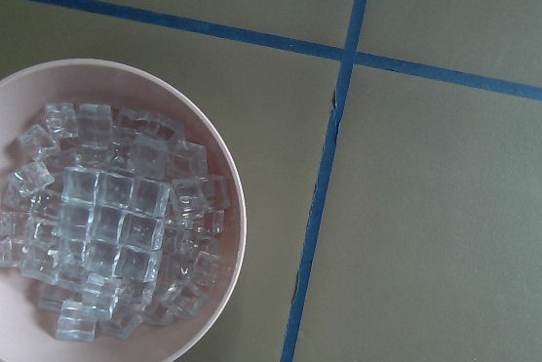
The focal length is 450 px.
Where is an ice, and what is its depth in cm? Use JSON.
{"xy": [36, 141], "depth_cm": 32.1}
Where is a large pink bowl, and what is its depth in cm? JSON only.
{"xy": [14, 332], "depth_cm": 30.7}
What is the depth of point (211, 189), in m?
0.311
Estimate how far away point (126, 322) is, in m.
0.329
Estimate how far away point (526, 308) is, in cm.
37.0
